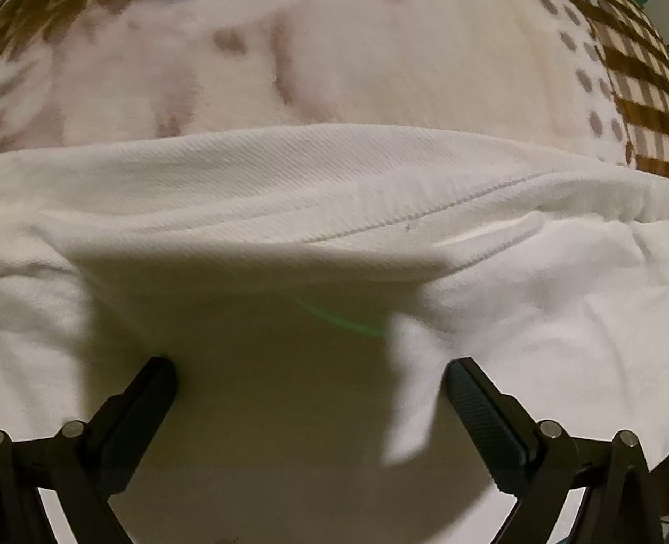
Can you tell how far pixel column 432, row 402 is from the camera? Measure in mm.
109 mm
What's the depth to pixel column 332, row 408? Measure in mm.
103 mm
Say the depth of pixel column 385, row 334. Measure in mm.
101 mm
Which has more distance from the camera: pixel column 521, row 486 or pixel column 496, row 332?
Pixel column 496, row 332
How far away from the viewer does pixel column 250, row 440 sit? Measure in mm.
98 mm
